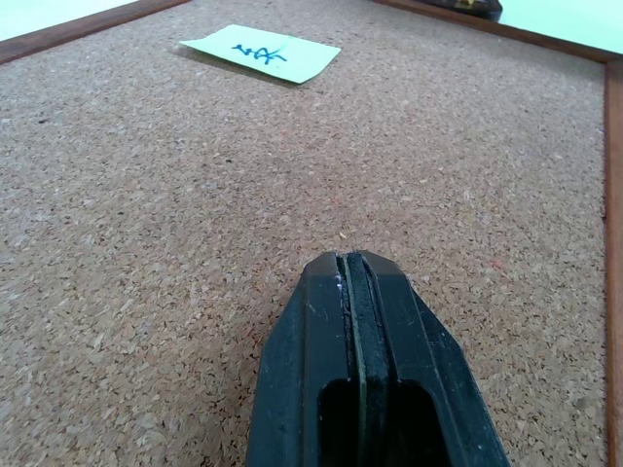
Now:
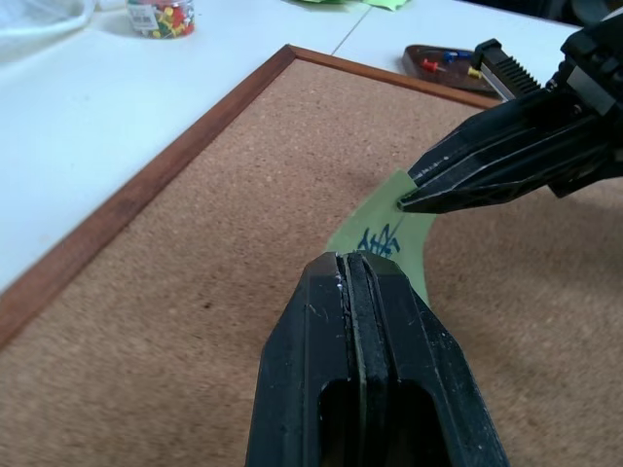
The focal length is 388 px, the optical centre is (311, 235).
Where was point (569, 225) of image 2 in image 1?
[503, 114]
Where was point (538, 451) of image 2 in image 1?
hidden
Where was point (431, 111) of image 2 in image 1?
[393, 20]
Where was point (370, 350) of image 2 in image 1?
on the gripper
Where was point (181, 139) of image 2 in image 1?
[105, 12]
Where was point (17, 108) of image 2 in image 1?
out of view
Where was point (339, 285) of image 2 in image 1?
on the gripper
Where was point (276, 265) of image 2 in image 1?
[135, 102]
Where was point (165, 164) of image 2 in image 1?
[77, 26]
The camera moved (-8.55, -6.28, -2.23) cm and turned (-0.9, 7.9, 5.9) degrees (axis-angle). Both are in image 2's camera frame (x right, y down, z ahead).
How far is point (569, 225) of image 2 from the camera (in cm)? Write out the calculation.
Same point in image 1: (503, 114)
Lens distortion: small
With the camera's turn undone = (503, 114) rotated by (0.9, -7.9, -5.9) degrees = (428, 98)
Parallax in x = 428 − 569 = -141 px
Pixels from centre = 428 − 311 = 117 px
Depth = (focal length × move right − pixels from centre × move ahead) ÷ parallax = (388 × (-8.55) − 117 × (-2.23)) ÷ (-141) = (-3317.4 − (-260.91)) ÷ (-141) = -3056.49 ÷ (-141) = 21.7 cm
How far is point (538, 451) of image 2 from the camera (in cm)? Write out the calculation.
Same point in image 1: hidden, so can't triangulate
Estimated depth ≈ 12.9 cm
